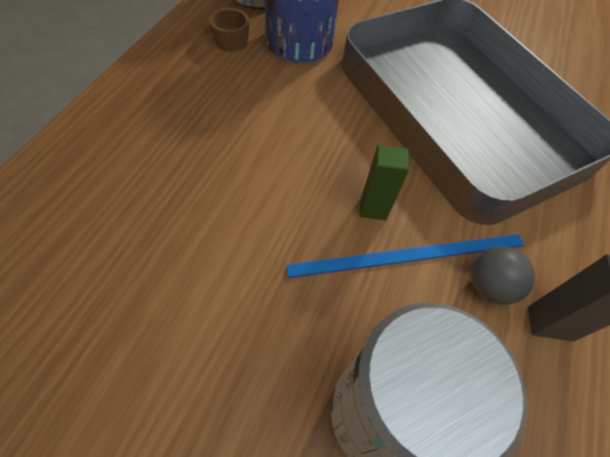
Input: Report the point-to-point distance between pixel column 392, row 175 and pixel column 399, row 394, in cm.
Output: 17
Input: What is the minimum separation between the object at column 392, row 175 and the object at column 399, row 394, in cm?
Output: 11
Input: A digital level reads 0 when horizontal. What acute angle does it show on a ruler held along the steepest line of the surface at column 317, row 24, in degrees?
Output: 90
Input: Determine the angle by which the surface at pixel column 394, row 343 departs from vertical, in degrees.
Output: 90
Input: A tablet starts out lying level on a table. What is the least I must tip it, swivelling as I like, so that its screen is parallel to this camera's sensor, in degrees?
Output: 31
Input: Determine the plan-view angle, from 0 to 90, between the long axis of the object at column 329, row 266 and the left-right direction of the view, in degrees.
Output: 10
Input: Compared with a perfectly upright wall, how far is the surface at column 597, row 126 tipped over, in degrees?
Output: 0
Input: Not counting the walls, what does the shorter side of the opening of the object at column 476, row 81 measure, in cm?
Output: 16
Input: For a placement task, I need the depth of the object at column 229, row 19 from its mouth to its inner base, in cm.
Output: 2
